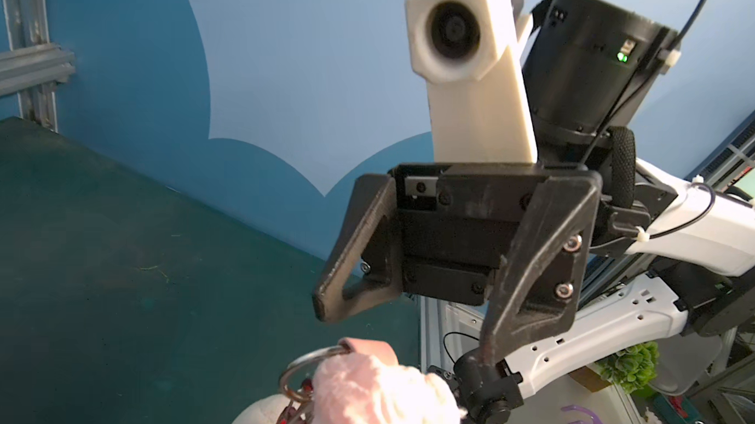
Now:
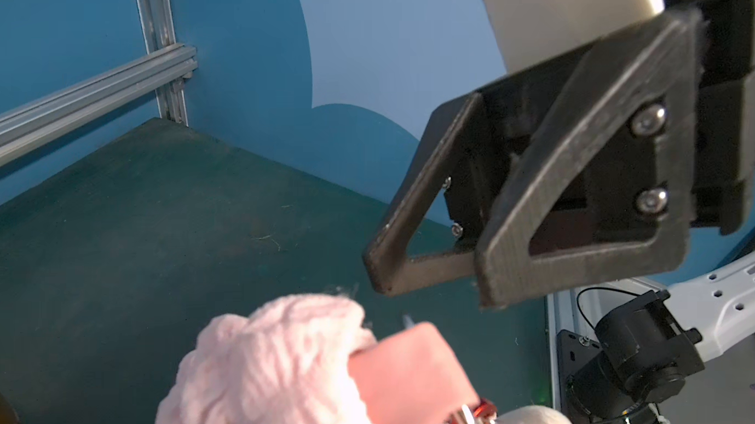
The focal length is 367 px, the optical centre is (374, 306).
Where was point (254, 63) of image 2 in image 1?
[147, 83]
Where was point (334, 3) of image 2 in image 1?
[240, 49]
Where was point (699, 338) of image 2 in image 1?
[521, 380]
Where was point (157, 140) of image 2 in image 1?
[17, 145]
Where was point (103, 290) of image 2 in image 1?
out of view
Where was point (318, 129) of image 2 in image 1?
[215, 159]
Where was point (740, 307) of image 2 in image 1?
[546, 359]
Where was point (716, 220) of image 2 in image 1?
moved
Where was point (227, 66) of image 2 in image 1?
[114, 79]
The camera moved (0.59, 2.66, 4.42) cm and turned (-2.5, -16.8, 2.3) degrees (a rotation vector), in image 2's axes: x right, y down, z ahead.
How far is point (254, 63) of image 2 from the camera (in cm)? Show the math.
Match in image 1: (147, 83)
Lens distortion: small, but non-square pixels can throw off triangulation
Depth by eye ≈ 58.7 cm
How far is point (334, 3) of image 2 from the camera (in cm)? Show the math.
Match in image 1: (240, 49)
Lens distortion: small, but non-square pixels can throw off triangulation
Depth by eye ≈ 51.3 cm
